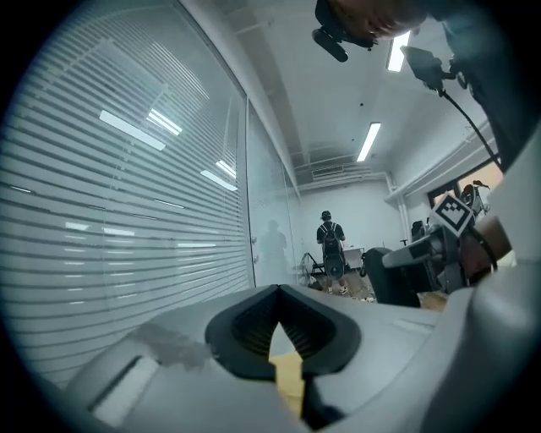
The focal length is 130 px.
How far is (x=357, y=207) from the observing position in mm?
3250

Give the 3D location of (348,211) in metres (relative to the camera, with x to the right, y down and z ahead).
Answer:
(2.172, -0.170, 3.310)

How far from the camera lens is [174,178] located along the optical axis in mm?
302

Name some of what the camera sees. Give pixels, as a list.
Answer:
- case (396,275)
- backpack (330,246)

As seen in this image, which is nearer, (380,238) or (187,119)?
(187,119)

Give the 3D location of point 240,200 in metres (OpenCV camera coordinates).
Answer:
(-0.164, -0.088, 0.644)

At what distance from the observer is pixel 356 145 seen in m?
2.65

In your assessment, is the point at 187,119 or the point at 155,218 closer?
the point at 155,218

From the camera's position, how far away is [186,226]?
325 mm

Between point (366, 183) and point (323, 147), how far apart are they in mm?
1777

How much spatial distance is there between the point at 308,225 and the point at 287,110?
2813mm

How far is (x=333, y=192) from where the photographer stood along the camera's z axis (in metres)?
3.51

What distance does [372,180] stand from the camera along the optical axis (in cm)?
322.6

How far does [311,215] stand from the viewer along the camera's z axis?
3561 millimetres

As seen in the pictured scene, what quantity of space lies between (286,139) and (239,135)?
233.6 cm

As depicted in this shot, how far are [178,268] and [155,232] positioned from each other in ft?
0.35

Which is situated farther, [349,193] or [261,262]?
[349,193]

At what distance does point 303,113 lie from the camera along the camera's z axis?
6.544ft
